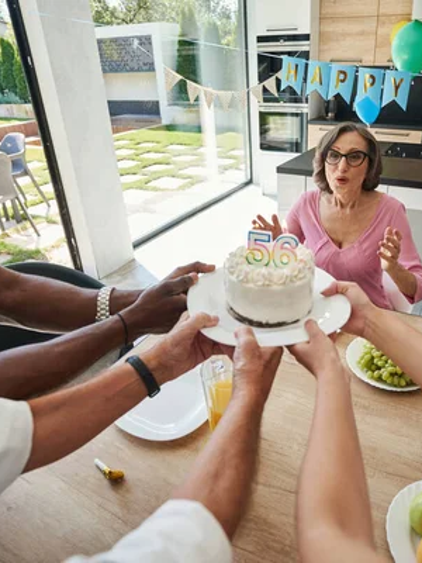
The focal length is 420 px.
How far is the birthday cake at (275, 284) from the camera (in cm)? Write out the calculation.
Opposite edges: (269, 233), (269, 327)
True size ≈ 24.9 cm
Apparent size = 327 − 233 = 94 px
Depth = focal length × true size / apparent size = 420 × 24.9 / 94 = 111.3 cm
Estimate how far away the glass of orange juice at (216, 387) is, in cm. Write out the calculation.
Opposite edges: (213, 356), (213, 428)
True size ≈ 17.5 cm
Apparent size = 428 − 356 = 72 px
Depth = focal length × true size / apparent size = 420 × 17.5 / 72 = 102.1 cm
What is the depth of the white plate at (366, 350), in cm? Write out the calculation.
Opposite edges: (352, 339), (414, 391)
True size ≈ 23.5 cm
Apparent size = √((414 − 352)² + (391 − 339)²) = 81 px
Depth = focal length × true size / apparent size = 420 × 23.5 / 81 = 121.9 cm
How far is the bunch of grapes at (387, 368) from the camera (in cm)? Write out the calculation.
Opposite edges: (365, 345), (411, 386)
True size ≈ 16.9 cm
Apparent size = √((411 − 365)² + (386 − 345)²) = 62 px
Depth = focal length × true size / apparent size = 420 × 16.9 / 62 = 114.5 cm
